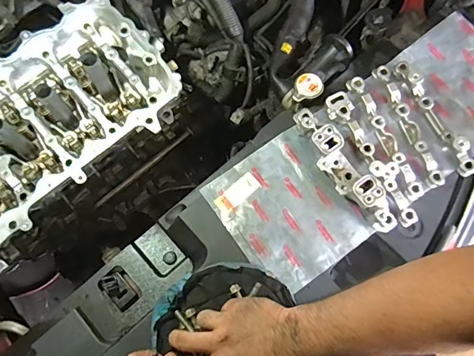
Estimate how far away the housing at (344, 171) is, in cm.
54.0
